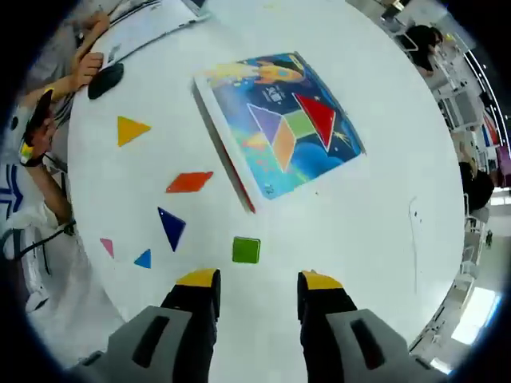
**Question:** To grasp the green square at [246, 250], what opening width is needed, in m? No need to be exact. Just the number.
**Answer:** 0.03

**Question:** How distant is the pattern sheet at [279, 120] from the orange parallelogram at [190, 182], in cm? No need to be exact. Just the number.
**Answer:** 13

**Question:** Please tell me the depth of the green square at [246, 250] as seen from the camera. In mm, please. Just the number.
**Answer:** 193

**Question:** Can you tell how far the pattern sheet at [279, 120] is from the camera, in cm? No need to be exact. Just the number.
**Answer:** 18

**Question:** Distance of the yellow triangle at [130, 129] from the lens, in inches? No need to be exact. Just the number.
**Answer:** 7

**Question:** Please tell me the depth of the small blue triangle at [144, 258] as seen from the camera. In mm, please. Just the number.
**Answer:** 175

